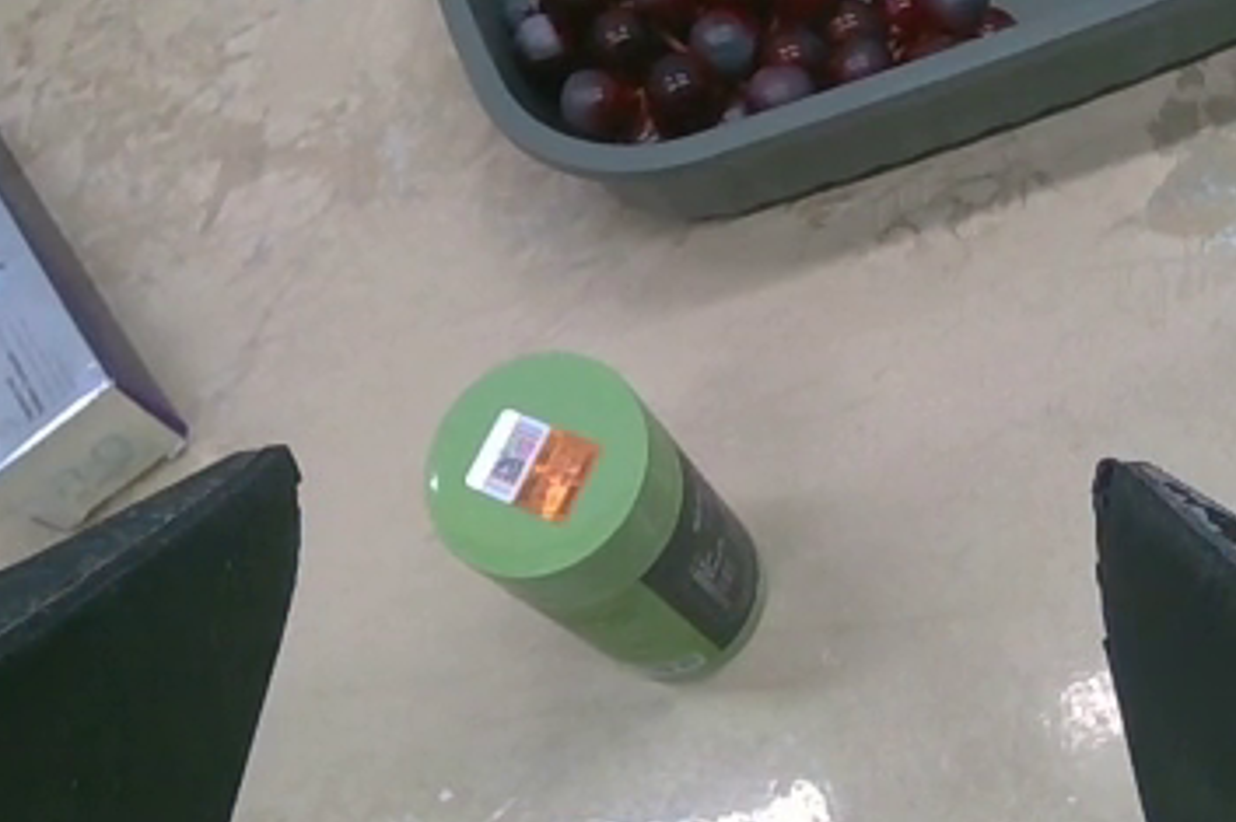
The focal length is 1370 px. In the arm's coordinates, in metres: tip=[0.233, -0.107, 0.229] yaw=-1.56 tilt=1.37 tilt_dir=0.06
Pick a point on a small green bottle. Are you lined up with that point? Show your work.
Small green bottle: pixel (561, 491)
Where the gripper would land, going straight down: (951, 789)
Error right in the picture ≈ -0.062 m
Error up in the picture ≈ 0.045 m
Picture right, in the arm's axes = (cos(yaw), sin(yaw)) = (cos(-1.56), sin(-1.56)) = (0.011, -1.000)
Picture up, in the arm's axes = (-sin(yaw), cos(yaw)) = (1.000, 0.011)
Move = error right × picture right + error up × picture up = -0.062 × (0.011, -1.000) + 0.045 × (1.000, 0.011) = (0.044, 0.062) m
Goal = tip + move = (0.233, -0.107) + (0.044, 0.062) = (0.277, -0.045) m
Length of the move = √(0.044² + 0.062²) = 0.076 m
Lined up (within 0.02 m)? 0.076 ≥ 0.02, so no
